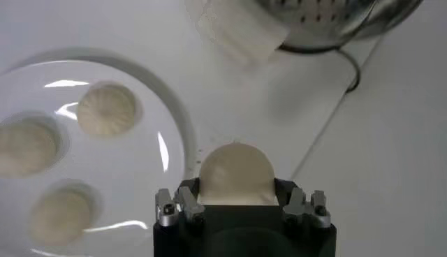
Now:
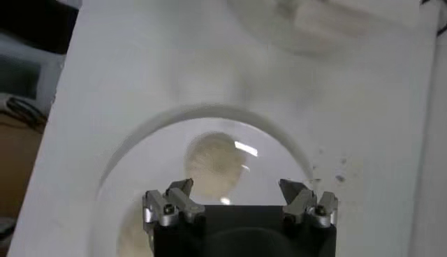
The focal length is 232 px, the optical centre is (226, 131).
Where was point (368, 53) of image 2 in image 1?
[286, 77]
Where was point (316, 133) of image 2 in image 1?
[213, 122]
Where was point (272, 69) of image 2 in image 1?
[197, 54]
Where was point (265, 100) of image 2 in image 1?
[179, 77]
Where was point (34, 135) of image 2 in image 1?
out of view
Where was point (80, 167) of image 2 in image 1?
out of view
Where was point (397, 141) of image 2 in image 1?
[278, 157]
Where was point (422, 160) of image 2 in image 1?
[291, 179]
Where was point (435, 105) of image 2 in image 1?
[320, 141]
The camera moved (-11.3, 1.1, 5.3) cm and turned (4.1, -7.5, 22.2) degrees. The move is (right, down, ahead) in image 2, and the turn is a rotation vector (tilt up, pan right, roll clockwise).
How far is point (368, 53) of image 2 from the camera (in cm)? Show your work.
Same point in image 1: (286, 77)
Lens distortion: small
Without the rotation = (286, 77) rotated by (-4.1, 7.5, -22.2) degrees = (295, 67)
Shift in x = 295 − 368 = -73 px
Pixels from centre = 295 − 226 = 69 px
Depth = (focal length × move right − pixels from centre × move ahead) ÷ shift = (232 × (-11.3) − 69 × 5.3) ÷ (-73) = (-2621.6 − 365.7) ÷ (-73) = -2987.3 ÷ (-73) = 40.9 cm
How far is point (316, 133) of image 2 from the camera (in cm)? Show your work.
Same point in image 1: (213, 122)
Lens distortion: small
Without the rotation = (213, 122) rotated by (-4.1, 7.5, -22.2) degrees = (243, 138)
Shift in x = 243 − 316 = -73 px
Pixels from centre = 243 − 226 = 17 px
Depth = (focal length × move right − pixels from centre × move ahead) ÷ shift = (232 × (-11.3) − 17 × 5.3) ÷ (-73) = (-2621.6 − 90.1) ÷ (-73) = -2711.7 ÷ (-73) = 37.1 cm
